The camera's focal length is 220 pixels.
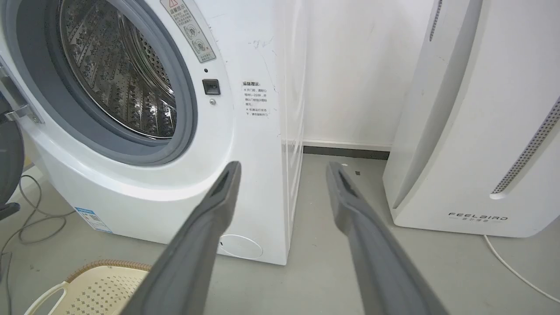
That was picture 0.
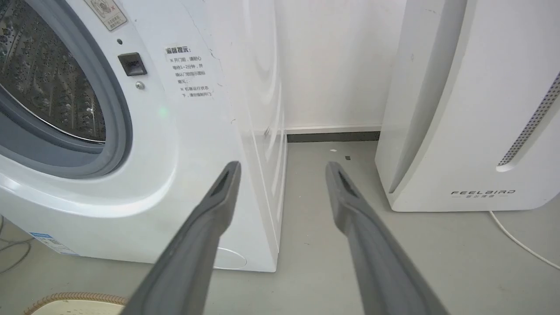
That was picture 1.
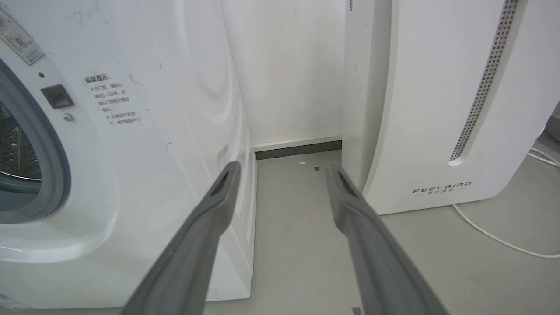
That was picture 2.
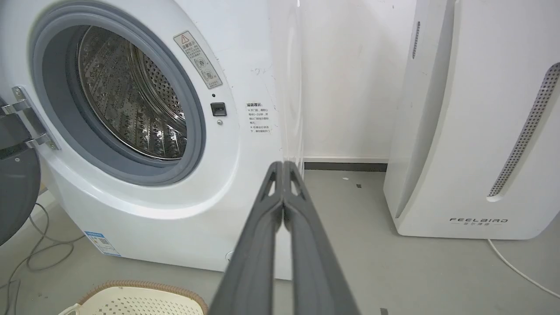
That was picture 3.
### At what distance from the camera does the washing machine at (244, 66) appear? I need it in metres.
0.279 m

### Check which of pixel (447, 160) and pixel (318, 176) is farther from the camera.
pixel (318, 176)

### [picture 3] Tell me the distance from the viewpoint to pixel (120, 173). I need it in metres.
0.465 m

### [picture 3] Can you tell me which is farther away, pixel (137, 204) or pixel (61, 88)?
pixel (137, 204)

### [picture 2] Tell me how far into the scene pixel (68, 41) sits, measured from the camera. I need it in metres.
0.159 m

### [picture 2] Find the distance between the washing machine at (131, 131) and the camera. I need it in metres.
0.207 m

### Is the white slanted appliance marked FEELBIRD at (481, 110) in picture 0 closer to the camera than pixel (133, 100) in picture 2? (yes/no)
no

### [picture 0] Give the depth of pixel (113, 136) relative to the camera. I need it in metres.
0.468 m

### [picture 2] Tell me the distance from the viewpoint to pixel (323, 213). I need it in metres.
0.638 m

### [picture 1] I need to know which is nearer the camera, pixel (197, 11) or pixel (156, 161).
pixel (197, 11)

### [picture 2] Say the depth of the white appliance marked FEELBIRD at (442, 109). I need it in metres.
0.378 m

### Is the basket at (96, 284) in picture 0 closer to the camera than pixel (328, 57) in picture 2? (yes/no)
yes

